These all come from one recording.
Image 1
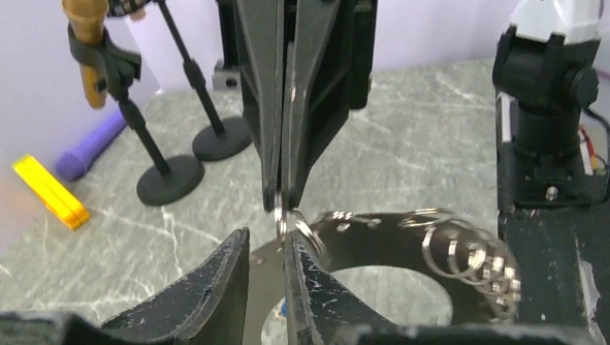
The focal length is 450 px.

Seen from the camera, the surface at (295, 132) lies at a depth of 0.161 m.
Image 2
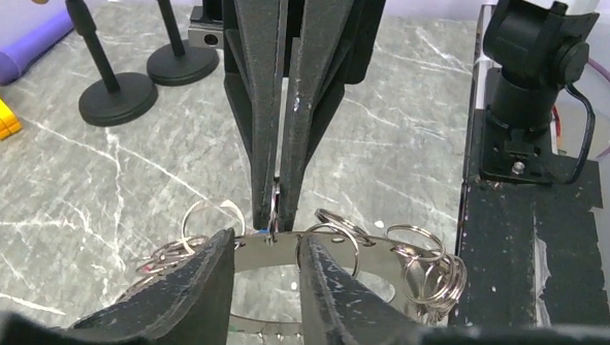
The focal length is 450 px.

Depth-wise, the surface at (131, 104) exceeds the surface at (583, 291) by 0.224 m.
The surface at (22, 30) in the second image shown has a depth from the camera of 0.725 m.
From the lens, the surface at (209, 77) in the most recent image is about 0.651 m away.
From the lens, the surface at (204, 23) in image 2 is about 0.185 m away.
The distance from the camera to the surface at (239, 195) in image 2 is 0.484 m.
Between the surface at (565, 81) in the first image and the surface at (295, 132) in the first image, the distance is 0.374 m.
